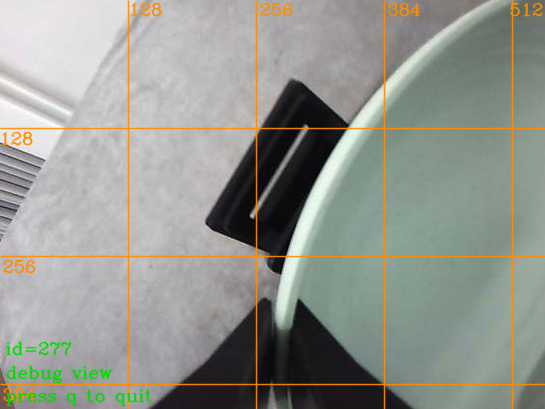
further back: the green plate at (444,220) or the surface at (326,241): the green plate at (444,220)
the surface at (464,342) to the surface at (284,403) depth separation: 5.5 cm
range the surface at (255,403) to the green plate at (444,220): 8.8 cm
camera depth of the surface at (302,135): 32.7 cm
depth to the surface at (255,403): 8.9 cm
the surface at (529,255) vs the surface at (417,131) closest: the surface at (417,131)
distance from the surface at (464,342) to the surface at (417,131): 8.8 cm
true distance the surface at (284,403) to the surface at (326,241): 4.3 cm
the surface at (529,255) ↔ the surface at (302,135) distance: 19.3 cm
